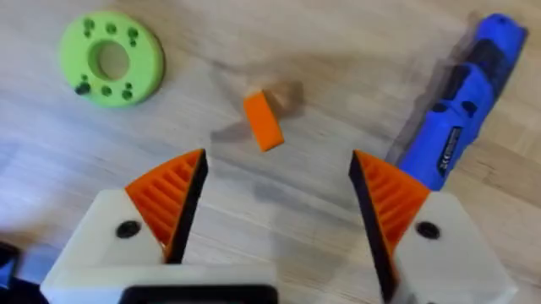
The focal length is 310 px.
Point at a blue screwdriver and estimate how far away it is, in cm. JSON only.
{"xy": [461, 122], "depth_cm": 29.2}
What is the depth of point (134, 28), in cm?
27.8
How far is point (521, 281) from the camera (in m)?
0.39
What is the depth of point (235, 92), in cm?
31.5
